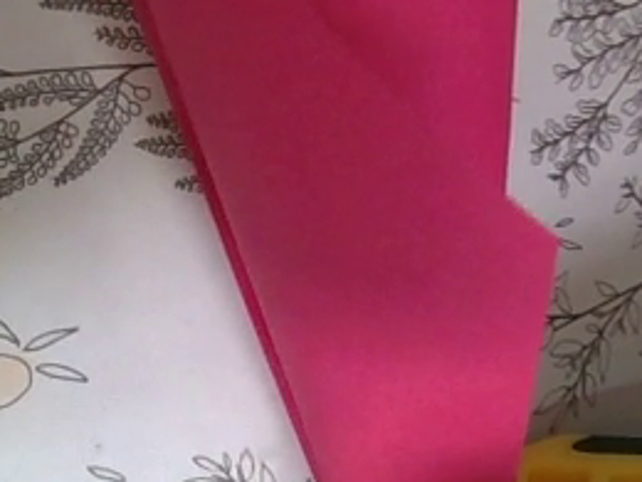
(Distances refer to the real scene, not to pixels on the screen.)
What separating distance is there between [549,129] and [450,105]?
2.4cm

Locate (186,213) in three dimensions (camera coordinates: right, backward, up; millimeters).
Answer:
(-19, -140, 4)

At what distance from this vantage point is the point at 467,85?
0.150 metres

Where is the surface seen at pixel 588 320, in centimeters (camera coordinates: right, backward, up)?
(5.0, -17.7, -1.5)

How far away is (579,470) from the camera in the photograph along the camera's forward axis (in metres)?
0.159

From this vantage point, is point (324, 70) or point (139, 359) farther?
point (139, 359)

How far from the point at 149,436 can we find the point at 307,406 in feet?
0.077

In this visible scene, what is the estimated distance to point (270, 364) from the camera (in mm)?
150

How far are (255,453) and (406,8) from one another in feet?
0.237

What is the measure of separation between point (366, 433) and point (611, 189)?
0.221ft

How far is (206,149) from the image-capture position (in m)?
0.130

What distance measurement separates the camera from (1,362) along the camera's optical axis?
0.134m

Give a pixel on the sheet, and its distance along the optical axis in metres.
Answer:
[356,90], 0.120 metres

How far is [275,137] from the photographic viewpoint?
124mm

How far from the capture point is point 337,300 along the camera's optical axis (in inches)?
5.07

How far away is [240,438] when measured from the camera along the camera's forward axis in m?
0.152
